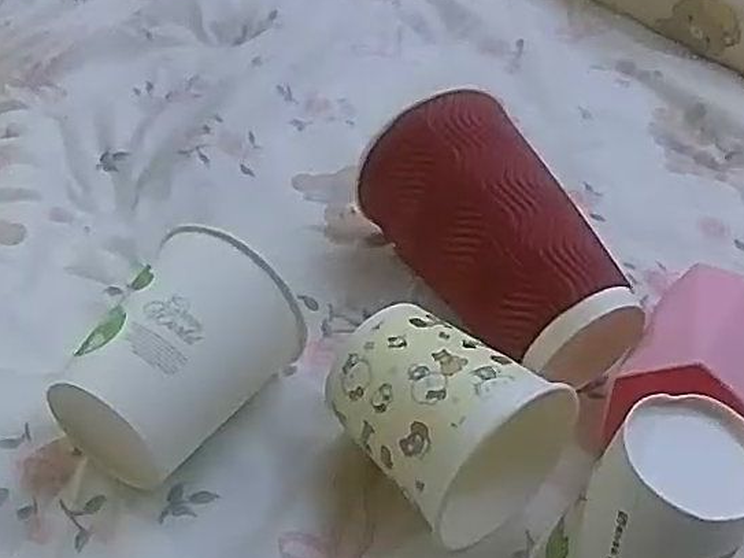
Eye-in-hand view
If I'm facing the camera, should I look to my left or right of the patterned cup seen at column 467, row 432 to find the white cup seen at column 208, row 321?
right

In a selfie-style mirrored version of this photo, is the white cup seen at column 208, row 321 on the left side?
no

